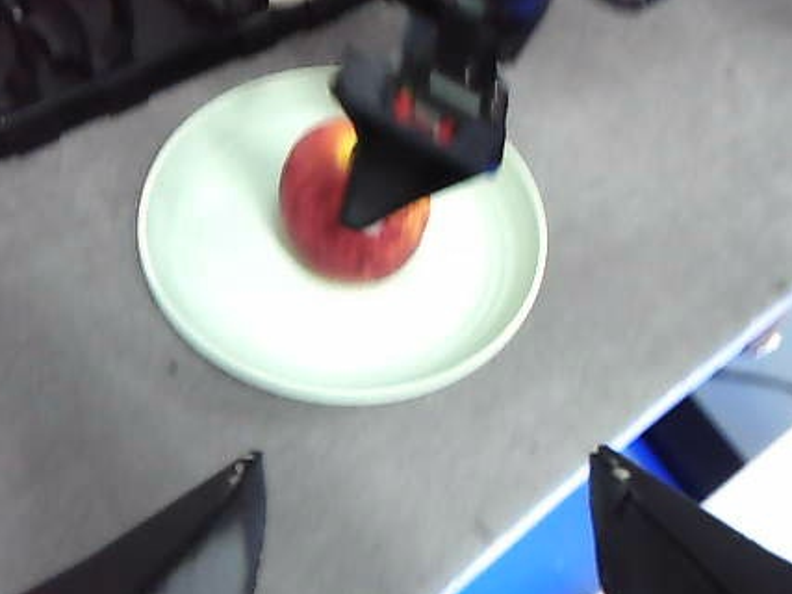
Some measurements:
jaw tip to the plate at (301, 335) distance = 27.7 cm
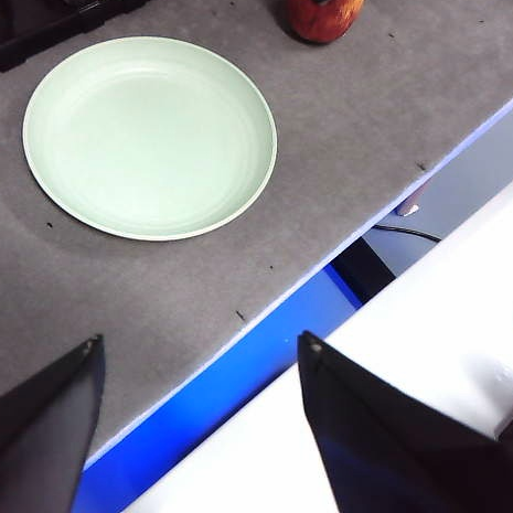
jaw tip to the apple at (318, 22) distance = 41.8 cm
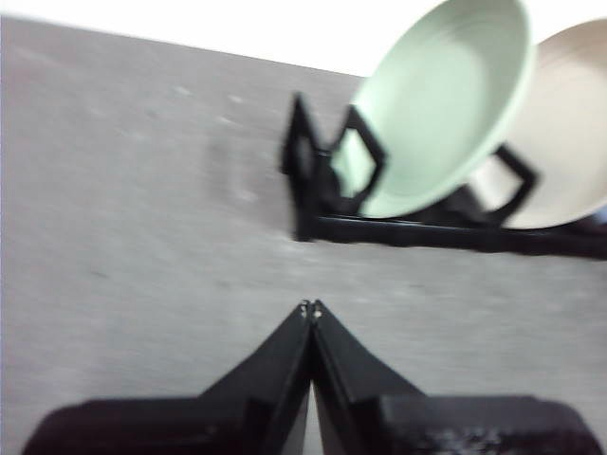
jaw tip to the pale green plate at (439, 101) distance = 29.1 cm
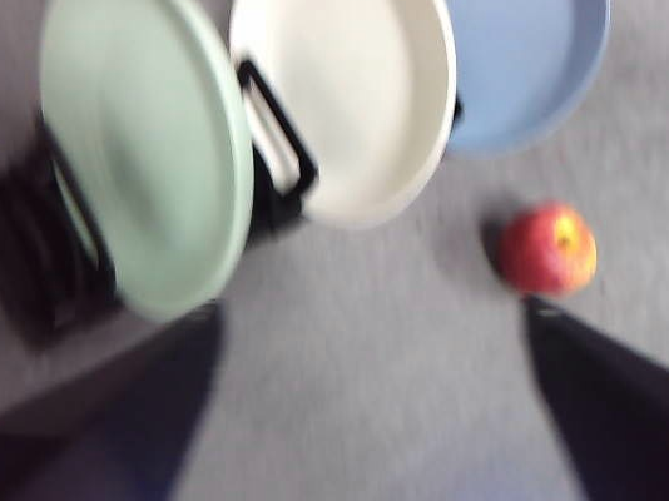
jaw tip to the apple distance = 33.6 cm
